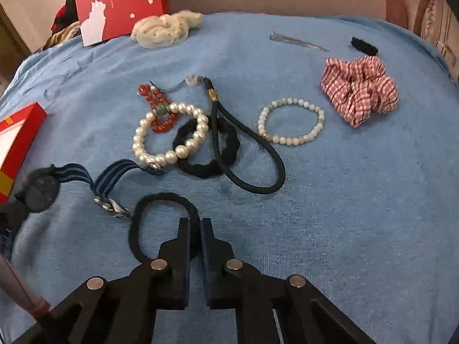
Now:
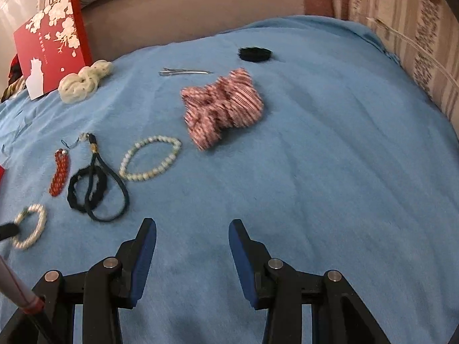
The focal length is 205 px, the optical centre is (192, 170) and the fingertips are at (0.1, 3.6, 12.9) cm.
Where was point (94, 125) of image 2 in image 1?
[206, 69]
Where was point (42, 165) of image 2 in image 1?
[113, 109]
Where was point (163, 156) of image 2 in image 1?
[309, 123]
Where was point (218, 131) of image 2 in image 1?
[370, 110]
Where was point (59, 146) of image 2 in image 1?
[150, 85]
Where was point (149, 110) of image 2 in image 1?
[273, 69]
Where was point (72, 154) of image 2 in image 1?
[170, 99]
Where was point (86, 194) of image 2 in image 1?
[213, 151]
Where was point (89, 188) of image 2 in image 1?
[213, 144]
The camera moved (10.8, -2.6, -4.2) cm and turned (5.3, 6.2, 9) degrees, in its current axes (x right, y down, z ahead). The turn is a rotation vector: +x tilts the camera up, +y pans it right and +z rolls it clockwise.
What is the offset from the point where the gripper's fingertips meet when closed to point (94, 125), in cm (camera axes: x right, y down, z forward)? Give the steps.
Match in image 1: (206, 69)
Lens distortion: too large to triangulate
Depth ≈ 25.7 cm
Right of the camera ≈ -13.6 cm
Down from the camera ≈ -6.3 cm
Offset = (right, down, depth) - fingertips = (-13.6, -6.3, 25.7) - (0.1, 3.6, 12.9) = (-13.7, -9.9, 12.8) cm
Would the fingertips close on that exact spot? no
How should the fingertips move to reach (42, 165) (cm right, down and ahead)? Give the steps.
Match in image 1: (113, 109)
Lens distortion: too large to triangulate
Depth ≈ 25.1 cm
Right of the camera ≈ -22.8 cm
Down from the camera ≈ -0.7 cm
Offset = (right, down, depth) - fingertips = (-22.8, -0.7, 25.1) - (0.1, 3.6, 12.9) = (-22.9, -4.3, 12.2) cm
Would the fingertips close on that exact spot? no
